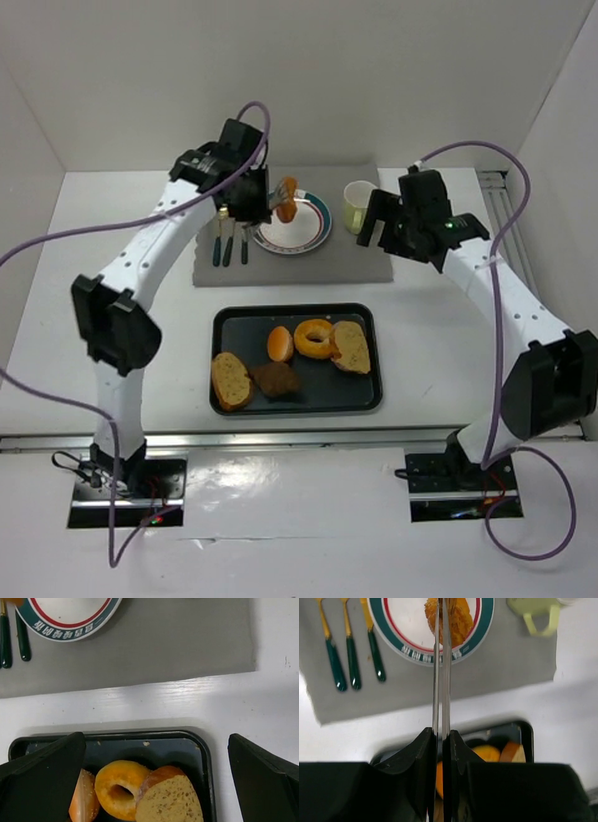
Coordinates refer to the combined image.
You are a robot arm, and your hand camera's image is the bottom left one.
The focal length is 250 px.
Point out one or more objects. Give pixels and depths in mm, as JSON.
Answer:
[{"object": "black tray", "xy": [201, 746], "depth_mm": 327}]

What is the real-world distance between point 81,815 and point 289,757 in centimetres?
28.9

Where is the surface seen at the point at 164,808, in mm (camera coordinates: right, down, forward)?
(18, 122, 311)

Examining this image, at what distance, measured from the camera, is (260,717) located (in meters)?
0.30

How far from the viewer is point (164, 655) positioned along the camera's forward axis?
1.055 ft

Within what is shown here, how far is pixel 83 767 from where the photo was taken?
1.342 ft

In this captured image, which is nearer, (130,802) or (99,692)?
(130,802)

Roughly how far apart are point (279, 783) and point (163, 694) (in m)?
0.27

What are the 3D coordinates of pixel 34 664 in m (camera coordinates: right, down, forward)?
(-0.182, -0.073, 0.406)

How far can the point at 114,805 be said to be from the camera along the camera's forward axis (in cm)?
35.4

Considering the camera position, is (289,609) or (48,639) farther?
(48,639)

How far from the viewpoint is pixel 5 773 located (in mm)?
89

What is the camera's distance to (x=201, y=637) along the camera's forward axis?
300 millimetres

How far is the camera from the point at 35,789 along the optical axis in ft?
0.32

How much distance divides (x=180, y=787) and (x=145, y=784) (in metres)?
0.04

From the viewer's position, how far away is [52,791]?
0.11 m

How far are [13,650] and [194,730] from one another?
32.0cm

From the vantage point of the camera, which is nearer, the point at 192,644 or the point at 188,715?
the point at 192,644
